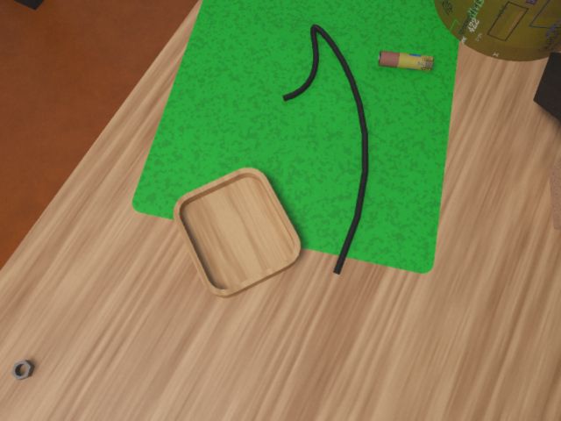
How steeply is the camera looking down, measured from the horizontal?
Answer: Approximately 71°
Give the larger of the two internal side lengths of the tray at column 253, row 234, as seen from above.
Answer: Approximately 3.3 inches
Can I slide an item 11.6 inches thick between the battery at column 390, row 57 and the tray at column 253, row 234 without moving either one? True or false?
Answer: False
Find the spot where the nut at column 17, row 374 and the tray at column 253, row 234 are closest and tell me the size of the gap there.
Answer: Approximately 5.7 inches
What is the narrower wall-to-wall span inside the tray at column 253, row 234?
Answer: Approximately 3.0 inches
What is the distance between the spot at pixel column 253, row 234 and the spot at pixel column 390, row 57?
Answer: Approximately 8.4 inches
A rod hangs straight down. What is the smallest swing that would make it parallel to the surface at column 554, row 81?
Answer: Approximately 0°
